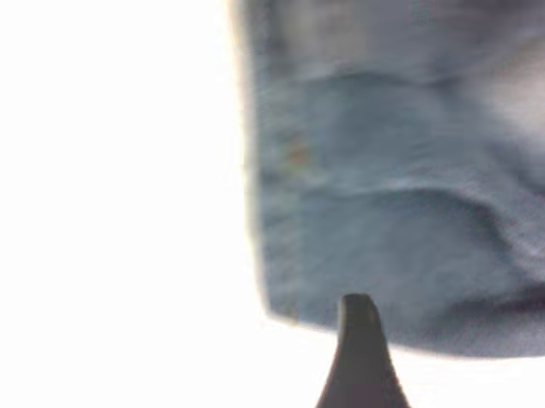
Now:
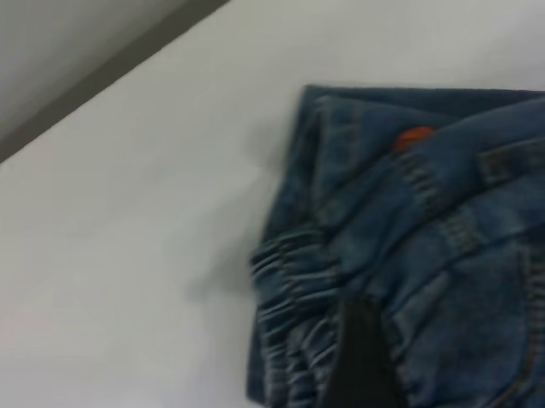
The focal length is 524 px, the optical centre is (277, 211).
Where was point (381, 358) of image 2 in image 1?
on the gripper
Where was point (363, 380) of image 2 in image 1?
on the gripper
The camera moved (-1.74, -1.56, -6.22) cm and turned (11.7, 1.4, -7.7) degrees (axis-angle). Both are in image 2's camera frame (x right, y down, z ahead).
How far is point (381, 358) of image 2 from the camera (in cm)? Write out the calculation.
In image 1: it moves with the camera, so can't triangulate
Depth ≈ 9.7 cm
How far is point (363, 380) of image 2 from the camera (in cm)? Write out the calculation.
In image 1: it moves with the camera, so can't triangulate
Depth ≈ 8.9 cm
